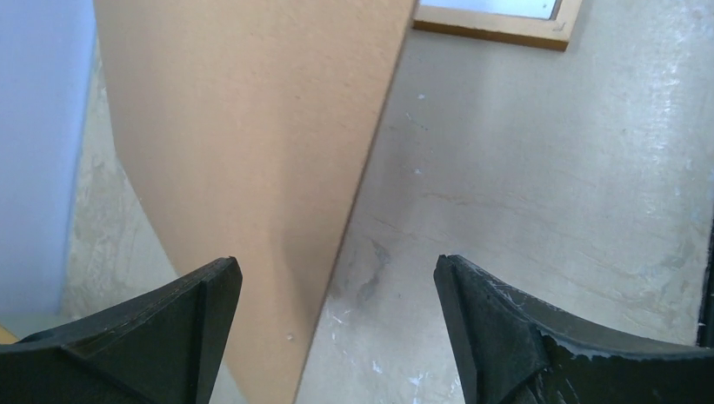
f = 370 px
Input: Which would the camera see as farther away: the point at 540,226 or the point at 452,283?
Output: The point at 540,226
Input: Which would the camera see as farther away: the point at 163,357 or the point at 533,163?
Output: The point at 533,163
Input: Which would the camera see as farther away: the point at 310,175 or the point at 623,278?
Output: The point at 623,278
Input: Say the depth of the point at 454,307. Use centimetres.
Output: ~13.8 cm
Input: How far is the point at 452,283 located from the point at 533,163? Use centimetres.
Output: ~22.3 cm
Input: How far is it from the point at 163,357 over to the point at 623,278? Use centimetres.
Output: ~32.7 cm
